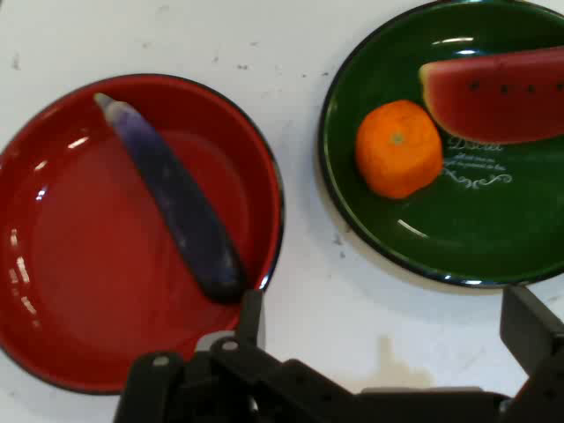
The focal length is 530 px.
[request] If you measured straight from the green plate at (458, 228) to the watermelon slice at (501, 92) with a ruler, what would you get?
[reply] Approximately 0.100 m.
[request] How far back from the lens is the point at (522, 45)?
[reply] Approximately 0.424 m.
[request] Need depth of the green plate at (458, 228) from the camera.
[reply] Approximately 0.392 m.
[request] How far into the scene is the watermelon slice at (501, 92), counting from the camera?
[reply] Approximately 0.356 m.
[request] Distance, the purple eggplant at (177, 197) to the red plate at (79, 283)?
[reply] Approximately 0.108 m.
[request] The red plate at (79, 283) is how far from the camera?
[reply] Approximately 0.422 m.
